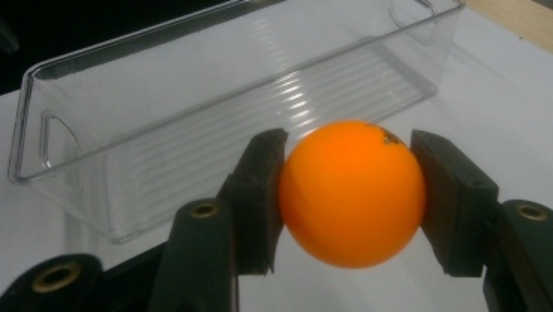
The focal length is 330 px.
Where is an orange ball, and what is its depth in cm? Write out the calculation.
Position in the image: (351, 188)
Edge pixels: (352, 122), (352, 267)
Apparent size = 267 - 122 = 145 px
Physical size ≈ 3.6 cm
Distance = focal length * physical size / apparent size = 330 * 3.6 / 145 = 8.2 cm
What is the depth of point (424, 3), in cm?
23.9
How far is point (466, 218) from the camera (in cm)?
6.9
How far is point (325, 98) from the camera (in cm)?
20.7
